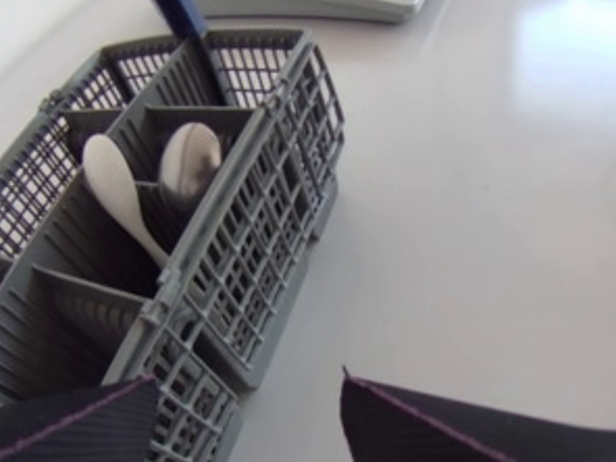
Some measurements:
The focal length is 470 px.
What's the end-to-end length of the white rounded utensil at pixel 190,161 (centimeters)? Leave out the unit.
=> 3.4
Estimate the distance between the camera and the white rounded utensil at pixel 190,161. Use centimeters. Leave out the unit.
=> 18.0
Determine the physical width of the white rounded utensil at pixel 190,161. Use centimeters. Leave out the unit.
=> 2.3
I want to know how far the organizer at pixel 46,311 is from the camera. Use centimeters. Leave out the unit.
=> 19.7
